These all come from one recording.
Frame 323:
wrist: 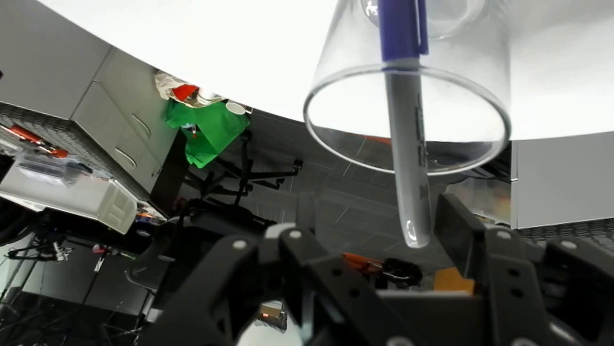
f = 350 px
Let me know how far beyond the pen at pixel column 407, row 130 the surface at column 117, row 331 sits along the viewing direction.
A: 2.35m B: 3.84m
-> B
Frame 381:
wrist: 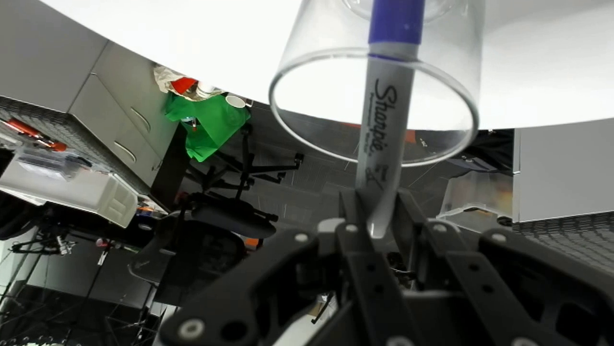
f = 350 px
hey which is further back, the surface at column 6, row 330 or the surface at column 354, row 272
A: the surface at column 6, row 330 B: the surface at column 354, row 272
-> A
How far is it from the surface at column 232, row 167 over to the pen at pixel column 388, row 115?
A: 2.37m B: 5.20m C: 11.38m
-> A
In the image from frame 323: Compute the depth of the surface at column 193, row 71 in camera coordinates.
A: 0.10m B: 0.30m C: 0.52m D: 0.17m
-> B
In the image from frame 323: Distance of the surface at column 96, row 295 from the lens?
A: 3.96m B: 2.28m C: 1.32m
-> A
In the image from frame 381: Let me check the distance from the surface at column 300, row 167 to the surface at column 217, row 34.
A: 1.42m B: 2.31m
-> B
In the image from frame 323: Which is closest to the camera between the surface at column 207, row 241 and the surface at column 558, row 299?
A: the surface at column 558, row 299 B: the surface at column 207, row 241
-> A
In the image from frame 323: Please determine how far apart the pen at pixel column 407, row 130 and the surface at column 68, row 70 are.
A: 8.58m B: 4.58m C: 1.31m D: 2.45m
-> C
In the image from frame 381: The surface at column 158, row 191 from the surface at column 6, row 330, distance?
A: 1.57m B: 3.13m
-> B
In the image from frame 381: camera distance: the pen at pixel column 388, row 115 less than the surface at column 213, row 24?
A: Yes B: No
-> A
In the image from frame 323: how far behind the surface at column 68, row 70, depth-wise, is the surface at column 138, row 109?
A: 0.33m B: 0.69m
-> A
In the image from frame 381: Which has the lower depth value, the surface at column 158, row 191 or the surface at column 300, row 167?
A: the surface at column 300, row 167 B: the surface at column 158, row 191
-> B
